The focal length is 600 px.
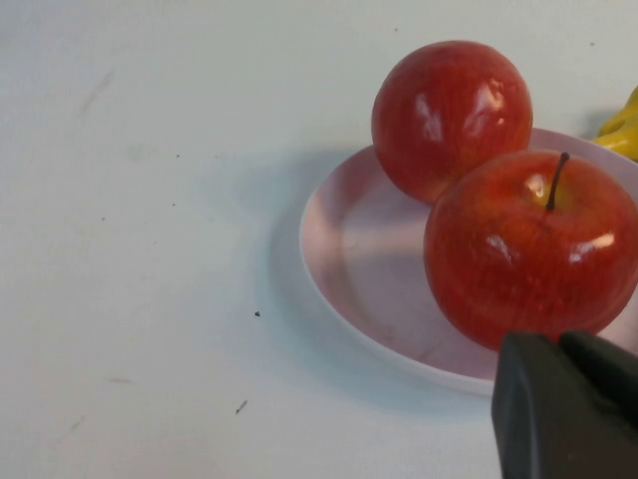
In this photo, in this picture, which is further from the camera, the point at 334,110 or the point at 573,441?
the point at 334,110

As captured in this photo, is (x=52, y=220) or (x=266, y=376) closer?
(x=266, y=376)

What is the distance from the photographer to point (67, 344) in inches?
11.26

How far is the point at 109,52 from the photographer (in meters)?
0.52

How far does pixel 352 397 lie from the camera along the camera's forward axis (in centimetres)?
25.3

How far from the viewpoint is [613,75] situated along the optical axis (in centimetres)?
43.2

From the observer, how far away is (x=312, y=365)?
26.6cm

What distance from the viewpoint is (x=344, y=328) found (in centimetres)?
28.0

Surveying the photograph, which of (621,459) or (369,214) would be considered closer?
(621,459)

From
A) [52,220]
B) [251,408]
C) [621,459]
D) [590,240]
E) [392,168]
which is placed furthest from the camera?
[52,220]

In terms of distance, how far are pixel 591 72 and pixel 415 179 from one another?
0.23m

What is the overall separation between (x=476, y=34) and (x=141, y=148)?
0.28 m

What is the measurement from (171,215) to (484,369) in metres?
0.20

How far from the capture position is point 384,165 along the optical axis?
0.30 m

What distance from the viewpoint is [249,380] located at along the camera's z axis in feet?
0.86

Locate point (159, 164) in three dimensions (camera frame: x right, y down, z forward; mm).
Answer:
(-100, -57, 391)

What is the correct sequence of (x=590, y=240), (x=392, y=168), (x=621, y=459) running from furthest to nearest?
1. (x=392, y=168)
2. (x=590, y=240)
3. (x=621, y=459)

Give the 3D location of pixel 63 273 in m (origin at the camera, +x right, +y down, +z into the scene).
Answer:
(-0.133, 0.011, 0.322)

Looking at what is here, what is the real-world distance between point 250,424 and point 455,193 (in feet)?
0.41

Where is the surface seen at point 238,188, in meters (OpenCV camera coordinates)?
(-0.047, -0.040, 0.367)

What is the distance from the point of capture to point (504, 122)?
0.27m

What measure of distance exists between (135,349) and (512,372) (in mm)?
215

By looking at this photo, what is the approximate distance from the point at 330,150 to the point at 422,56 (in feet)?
0.38
